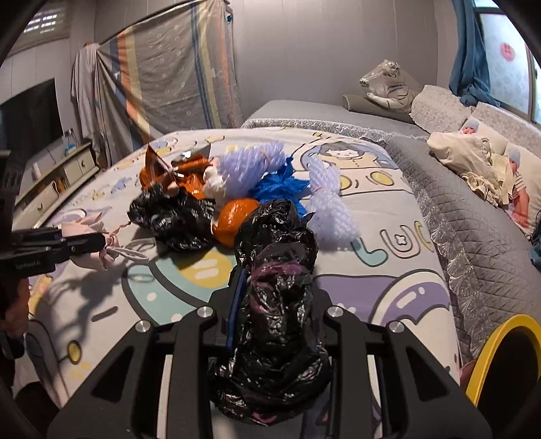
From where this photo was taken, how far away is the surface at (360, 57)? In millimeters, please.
Roughly 1472mm from the viewpoint.

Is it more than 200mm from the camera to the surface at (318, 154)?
Yes

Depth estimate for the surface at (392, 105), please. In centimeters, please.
The surface at (392, 105) sits about 149.1cm away.

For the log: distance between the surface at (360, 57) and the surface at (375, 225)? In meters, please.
I get 2.215m.

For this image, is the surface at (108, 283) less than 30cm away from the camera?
Yes

